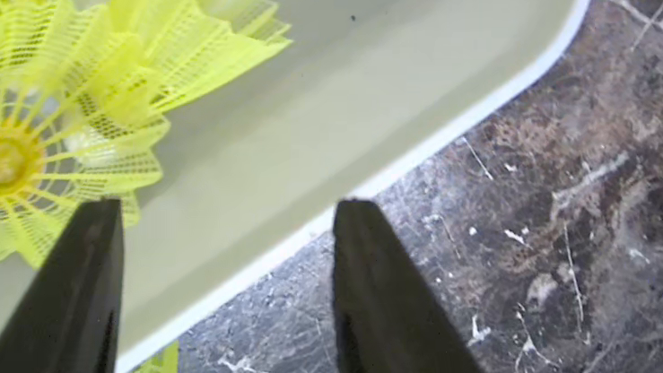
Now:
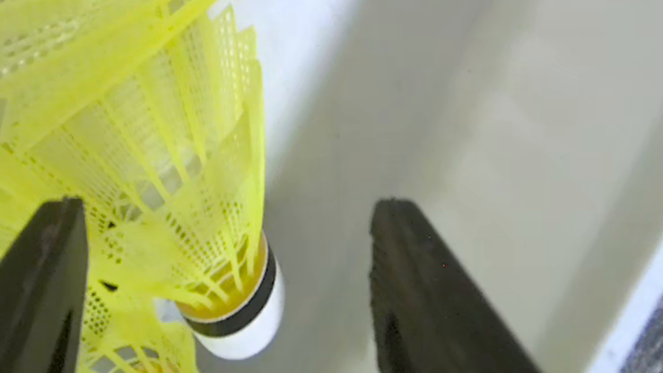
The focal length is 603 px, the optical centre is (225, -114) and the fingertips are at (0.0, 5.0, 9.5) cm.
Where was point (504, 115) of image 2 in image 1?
[309, 107]
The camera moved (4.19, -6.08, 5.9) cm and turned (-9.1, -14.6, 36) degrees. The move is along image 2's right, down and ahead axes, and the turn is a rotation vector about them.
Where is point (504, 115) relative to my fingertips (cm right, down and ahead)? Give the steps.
In image 1: (309, 107)
Lens distortion: small
With the camera's turn undone = (309, 107) rotated by (9.1, 14.6, -36) degrees = (554, -119)
Parallax in y = -119 − 115 = -234 px
Pixels from centre = -119 − (-114) = -5 px
Depth = (focal length × move down − pixels from centre × move ahead) ÷ parallax = (603 × (-6.08) − (-5) × 5.9) ÷ (-234) = (-3666.24 − (-29.5)) ÷ (-234) = -3636.74 ÷ (-234) = 15.5 cm
Right of the camera ≈ 7.2 cm
Down from the camera ≈ 5.5 cm
From the fingertips = (right, down, depth) − fingertips = (7.2, 5.5, 15.5) − (0.0, 5.0, 9.5) = (7.2, 0.5, 6.0) cm
Between the fingers? no
